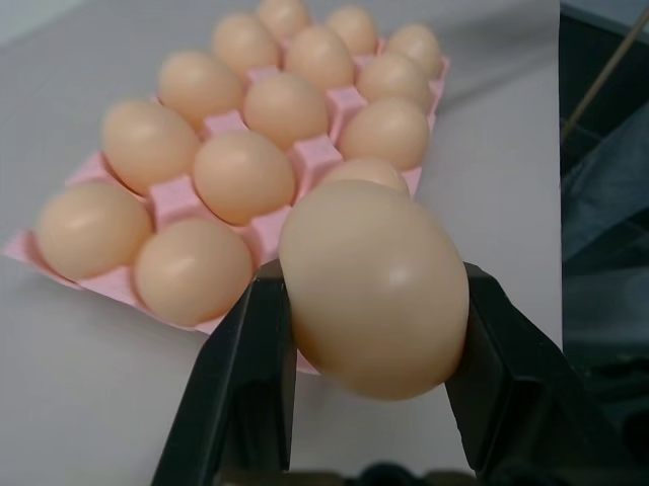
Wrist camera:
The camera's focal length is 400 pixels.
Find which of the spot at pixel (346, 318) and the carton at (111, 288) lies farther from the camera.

the carton at (111, 288)

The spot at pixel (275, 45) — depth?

0.225 m

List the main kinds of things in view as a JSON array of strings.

["eggs", "pink egg tray", "black gripper fingers", "light grey table"]

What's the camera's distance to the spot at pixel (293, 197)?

0.168 m

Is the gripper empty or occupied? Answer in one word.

Occupied

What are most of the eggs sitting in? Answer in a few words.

In a pink tray

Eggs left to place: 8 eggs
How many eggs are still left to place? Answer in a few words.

8 eggs

